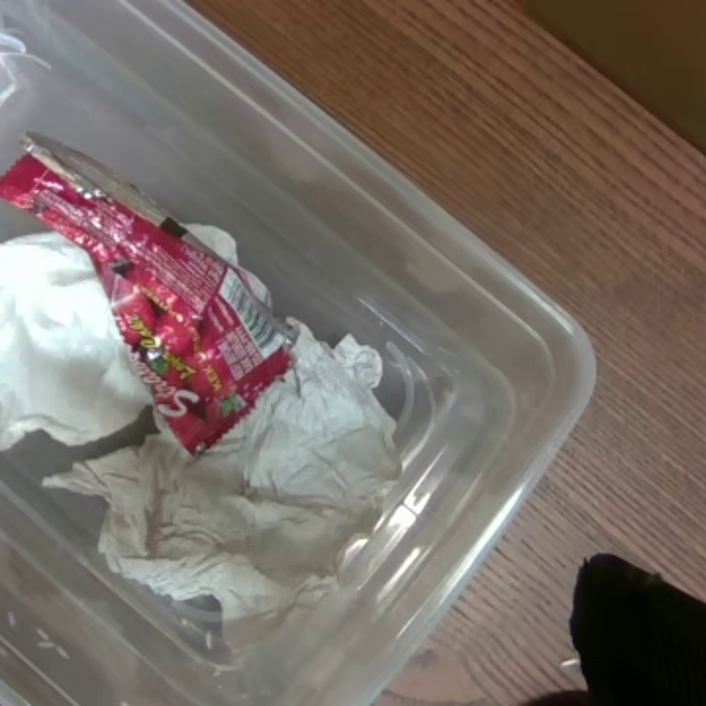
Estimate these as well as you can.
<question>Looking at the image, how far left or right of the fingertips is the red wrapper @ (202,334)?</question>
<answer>2.7 centimetres left.</answer>
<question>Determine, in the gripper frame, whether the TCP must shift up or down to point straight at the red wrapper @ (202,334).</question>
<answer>Down.</answer>
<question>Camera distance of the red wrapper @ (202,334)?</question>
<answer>About 24.9 centimetres.</answer>
